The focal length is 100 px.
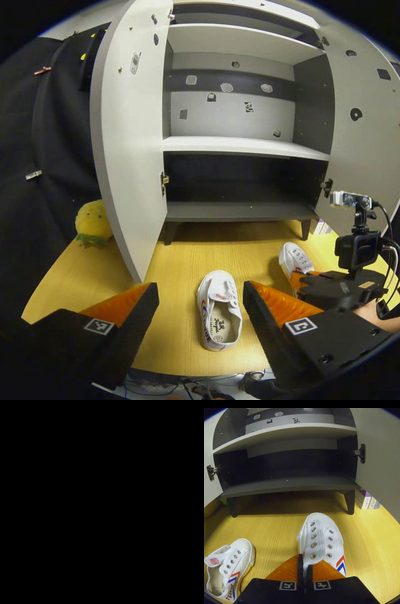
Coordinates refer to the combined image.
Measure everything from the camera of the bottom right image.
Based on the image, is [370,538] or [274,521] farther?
[274,521]

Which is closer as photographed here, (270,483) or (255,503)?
(270,483)

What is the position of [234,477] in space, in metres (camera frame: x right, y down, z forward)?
(-0.308, -0.155, 0.370)

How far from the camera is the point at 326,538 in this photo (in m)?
0.152

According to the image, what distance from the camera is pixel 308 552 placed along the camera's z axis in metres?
0.126

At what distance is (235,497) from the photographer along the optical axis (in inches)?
13.80

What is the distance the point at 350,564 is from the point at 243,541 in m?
0.275

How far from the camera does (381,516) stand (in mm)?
320

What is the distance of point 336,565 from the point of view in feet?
0.364

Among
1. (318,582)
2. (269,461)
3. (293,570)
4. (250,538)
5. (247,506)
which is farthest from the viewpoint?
(269,461)

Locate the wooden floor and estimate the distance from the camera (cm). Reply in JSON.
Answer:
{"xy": [378, 545], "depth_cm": 21.1}

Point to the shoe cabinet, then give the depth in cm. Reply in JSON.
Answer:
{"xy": [286, 486], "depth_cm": 27.4}

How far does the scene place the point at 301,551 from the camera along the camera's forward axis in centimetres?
14.0

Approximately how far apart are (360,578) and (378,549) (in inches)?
4.44

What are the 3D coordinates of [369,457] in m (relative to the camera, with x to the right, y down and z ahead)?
(0.154, -0.128, 0.166)

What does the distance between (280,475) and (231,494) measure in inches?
7.99

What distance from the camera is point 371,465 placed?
0.558 ft

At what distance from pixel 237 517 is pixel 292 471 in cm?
33.5

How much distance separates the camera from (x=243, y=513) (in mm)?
390
